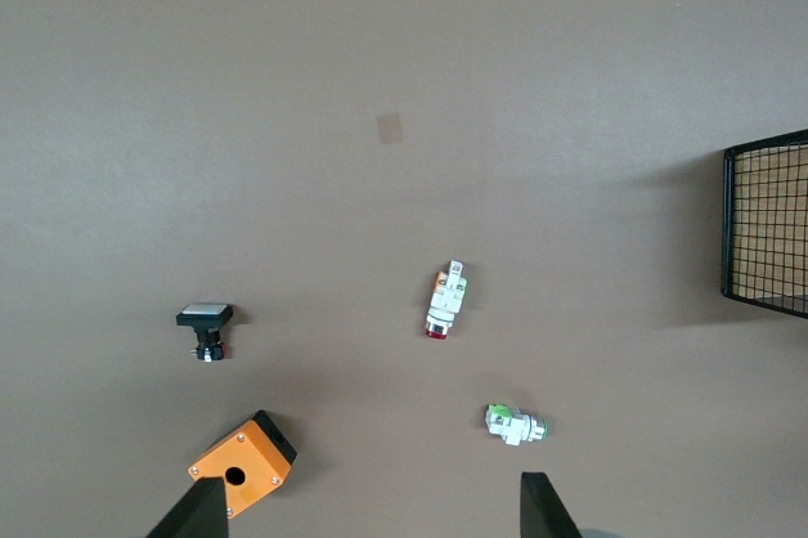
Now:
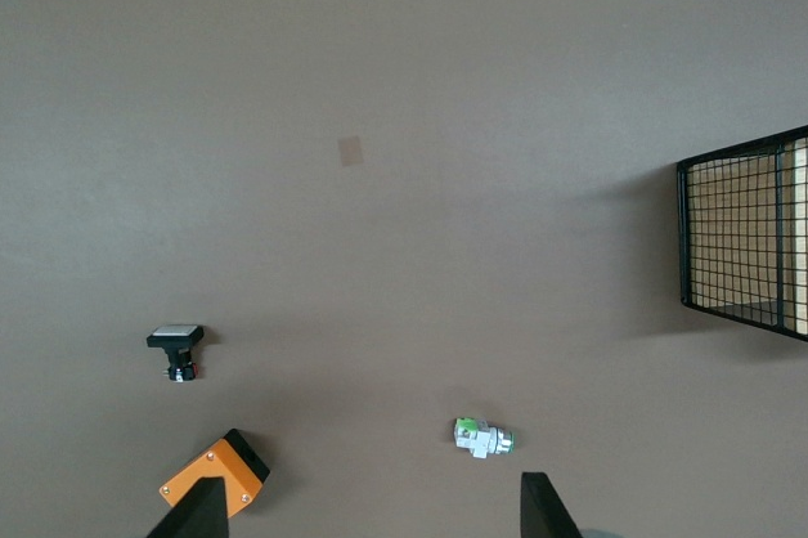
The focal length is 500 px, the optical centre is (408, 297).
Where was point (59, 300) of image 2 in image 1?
[85, 275]
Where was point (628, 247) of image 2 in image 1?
[670, 235]
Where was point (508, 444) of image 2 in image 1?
[541, 432]
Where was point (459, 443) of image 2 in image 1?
[493, 429]
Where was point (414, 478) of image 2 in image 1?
[443, 463]
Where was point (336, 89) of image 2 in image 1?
[377, 63]
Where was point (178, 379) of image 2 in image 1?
[206, 358]
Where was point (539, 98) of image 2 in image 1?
[587, 79]
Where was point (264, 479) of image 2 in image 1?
[292, 461]
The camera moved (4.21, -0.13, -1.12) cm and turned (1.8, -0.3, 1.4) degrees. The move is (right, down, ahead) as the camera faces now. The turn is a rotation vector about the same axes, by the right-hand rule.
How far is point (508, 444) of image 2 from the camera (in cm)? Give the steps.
Same point in image 1: (541, 432)
Lens distortion: small
Corrected for the turn = (541, 432) rotated by (-1.8, 0.3, -1.4) degrees = (549, 446)
Parallax in x = 549 - 508 = 41 px
Pixels from centre = 549 - 408 = 141 px
Depth = (focal length * move right - pixels from centre * move ahead) / parallax = (500 * 4.21 - 141 * (-1.12)) / 41 = (2105 - (-157.92)) / 41 = 2262.92 / 41 = 55.2 cm
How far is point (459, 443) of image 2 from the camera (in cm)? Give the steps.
Same point in image 1: (493, 429)
Lens distortion: small
Corrected for the turn = (493, 429) rotated by (-1.8, 0.3, -1.4) degrees = (500, 444)
Parallax in x = 500 - 459 = 41 px
Pixels from centre = 500 - 408 = 92 px
Depth = (focal length * move right - pixels from centre * move ahead) / parallax = (500 * 4.21 - 92 * (-1.12)) / 41 = (2105 - (-103.04)) / 41 = 2208.04 / 41 = 53.9 cm
